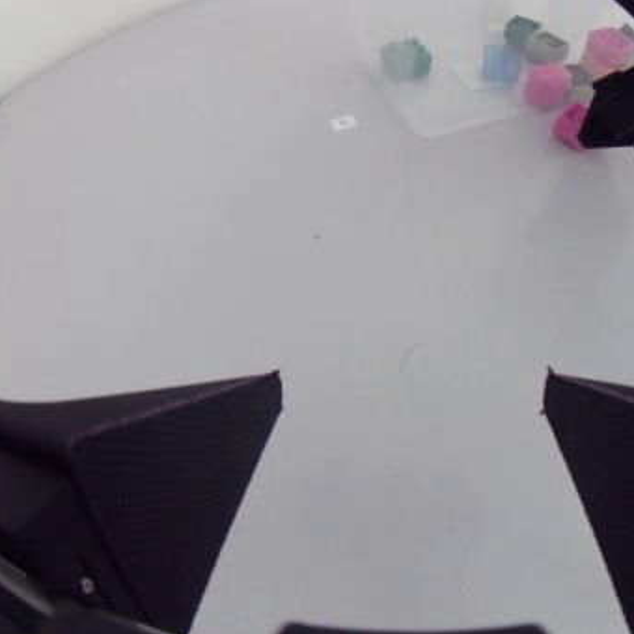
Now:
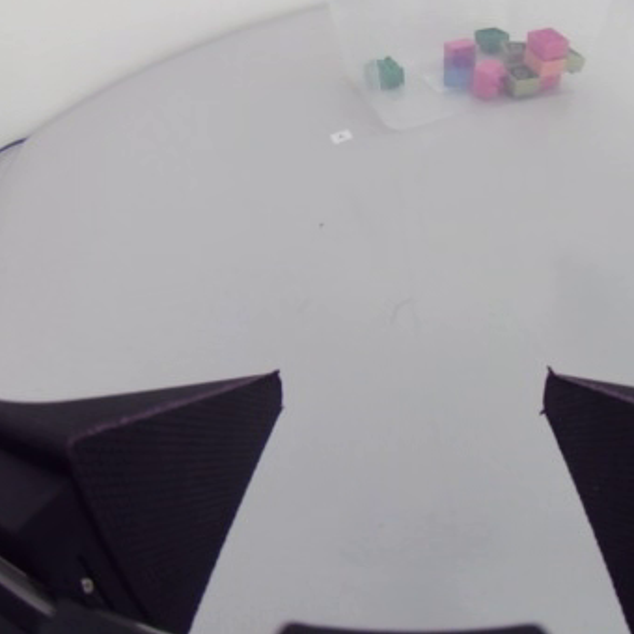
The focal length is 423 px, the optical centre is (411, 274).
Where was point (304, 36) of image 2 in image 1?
[310, 3]
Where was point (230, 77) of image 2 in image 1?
[223, 45]
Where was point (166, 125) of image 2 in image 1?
[147, 99]
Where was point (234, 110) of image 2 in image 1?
[223, 86]
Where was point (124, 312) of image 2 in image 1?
[88, 332]
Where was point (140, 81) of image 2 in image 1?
[125, 44]
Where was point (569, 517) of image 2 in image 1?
[584, 598]
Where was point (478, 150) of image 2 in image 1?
[508, 158]
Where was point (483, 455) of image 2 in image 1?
[500, 536]
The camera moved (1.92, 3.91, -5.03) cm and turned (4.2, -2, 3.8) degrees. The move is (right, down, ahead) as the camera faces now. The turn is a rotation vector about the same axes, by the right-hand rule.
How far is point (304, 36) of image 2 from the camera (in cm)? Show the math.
Same point in image 1: (310, 3)
Lens distortion: too large to triangulate
Estimated depth ≈ 51.3 cm
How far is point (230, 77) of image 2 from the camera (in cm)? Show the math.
Same point in image 1: (223, 45)
Lens distortion: too large to triangulate
Estimated depth ≈ 46.0 cm
